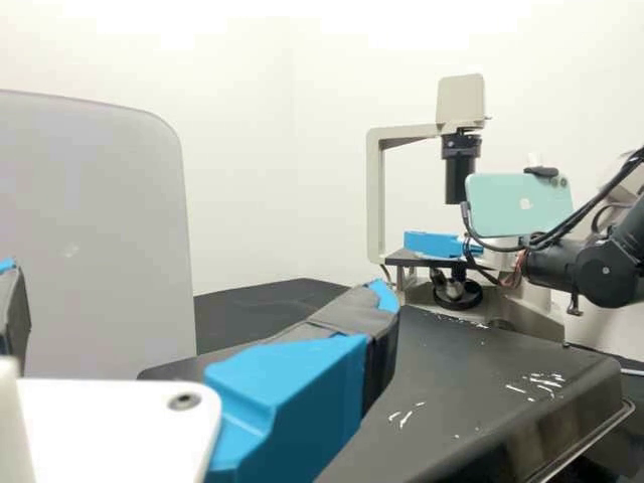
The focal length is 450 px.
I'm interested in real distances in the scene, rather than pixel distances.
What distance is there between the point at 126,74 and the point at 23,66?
20.0cm

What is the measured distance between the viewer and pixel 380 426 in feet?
0.984

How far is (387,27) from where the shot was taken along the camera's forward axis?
108.1cm

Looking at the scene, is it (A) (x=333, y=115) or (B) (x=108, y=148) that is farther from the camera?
(A) (x=333, y=115)

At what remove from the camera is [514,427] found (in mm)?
296

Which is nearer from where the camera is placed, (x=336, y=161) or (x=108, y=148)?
(x=108, y=148)

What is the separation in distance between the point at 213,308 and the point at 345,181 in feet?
1.595

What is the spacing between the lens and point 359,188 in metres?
1.191

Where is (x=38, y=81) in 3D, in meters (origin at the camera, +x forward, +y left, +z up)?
(0.937, 0.576, 0.333)

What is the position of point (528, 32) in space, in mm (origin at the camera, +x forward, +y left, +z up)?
(851, -390, 393)

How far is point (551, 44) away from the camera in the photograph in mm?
824

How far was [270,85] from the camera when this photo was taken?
1304 mm

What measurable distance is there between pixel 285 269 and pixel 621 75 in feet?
3.087

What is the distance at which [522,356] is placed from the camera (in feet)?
1.342

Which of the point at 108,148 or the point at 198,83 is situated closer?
the point at 108,148

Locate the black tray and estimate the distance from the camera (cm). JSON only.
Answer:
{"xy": [482, 387], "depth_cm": 35.0}

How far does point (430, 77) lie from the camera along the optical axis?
1009 millimetres

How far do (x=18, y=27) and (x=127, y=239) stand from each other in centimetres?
76.9
